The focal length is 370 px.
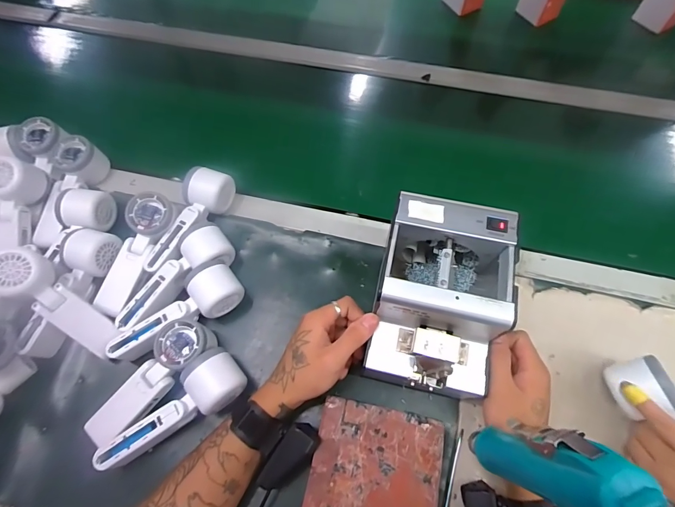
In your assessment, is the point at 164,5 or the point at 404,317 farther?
the point at 164,5

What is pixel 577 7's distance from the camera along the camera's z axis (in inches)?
29.43

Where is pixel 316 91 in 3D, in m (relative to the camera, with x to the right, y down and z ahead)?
(-0.066, -0.512, 1.182)

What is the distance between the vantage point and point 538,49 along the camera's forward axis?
2.710ft

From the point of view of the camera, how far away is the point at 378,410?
0.402 metres

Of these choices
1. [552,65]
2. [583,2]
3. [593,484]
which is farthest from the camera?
[552,65]

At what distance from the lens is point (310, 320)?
1.328 ft

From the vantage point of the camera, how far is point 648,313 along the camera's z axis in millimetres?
473

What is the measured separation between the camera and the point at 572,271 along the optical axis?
50.1cm

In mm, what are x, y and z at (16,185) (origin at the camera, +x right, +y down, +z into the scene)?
(-413, -87, 480)

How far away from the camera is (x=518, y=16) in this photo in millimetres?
747

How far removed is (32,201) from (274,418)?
436 mm

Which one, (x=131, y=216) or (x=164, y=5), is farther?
(x=164, y=5)

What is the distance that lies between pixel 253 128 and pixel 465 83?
67.3cm

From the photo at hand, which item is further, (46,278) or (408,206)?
(46,278)

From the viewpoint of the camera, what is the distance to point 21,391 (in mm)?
441

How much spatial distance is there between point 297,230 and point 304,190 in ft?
2.809

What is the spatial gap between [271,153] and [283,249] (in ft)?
2.528

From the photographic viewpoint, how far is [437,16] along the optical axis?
2.548 feet

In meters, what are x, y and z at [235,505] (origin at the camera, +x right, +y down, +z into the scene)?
(-0.103, 0.254, 0.377)

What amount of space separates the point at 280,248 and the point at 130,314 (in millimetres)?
199

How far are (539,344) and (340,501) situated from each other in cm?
29.8

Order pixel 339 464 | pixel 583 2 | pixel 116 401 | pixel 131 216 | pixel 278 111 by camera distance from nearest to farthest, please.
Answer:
1. pixel 339 464
2. pixel 116 401
3. pixel 131 216
4. pixel 583 2
5. pixel 278 111
